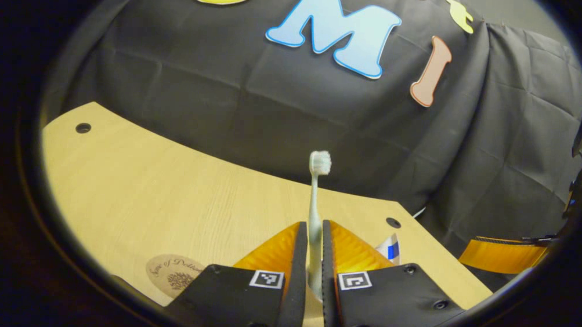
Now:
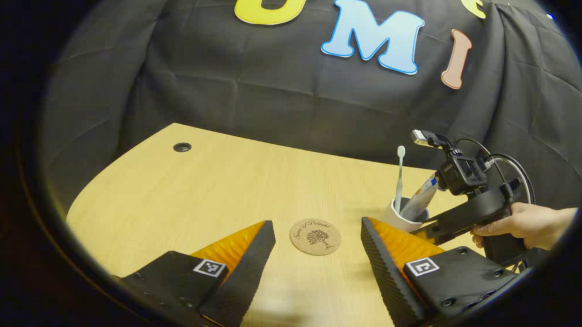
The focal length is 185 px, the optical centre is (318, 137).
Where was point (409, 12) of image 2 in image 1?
[386, 9]
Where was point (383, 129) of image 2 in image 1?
[326, 144]
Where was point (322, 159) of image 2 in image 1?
[233, 173]
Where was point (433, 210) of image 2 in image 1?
hidden
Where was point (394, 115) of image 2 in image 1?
[342, 127]
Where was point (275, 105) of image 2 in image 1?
[195, 97]
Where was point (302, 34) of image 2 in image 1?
[251, 17]
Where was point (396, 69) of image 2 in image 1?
[354, 70]
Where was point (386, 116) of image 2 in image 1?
[331, 128]
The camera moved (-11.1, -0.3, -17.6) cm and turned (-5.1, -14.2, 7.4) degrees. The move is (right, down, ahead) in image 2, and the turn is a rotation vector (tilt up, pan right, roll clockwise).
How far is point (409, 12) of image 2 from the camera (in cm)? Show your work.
Same point in image 1: (386, 9)
Lens distortion: too large to triangulate
Estimated depth ≈ 57.2 cm
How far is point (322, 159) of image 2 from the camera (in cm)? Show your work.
Same point in image 1: (233, 173)
Lens distortion: too large to triangulate
Estimated depth ≈ 67.5 cm
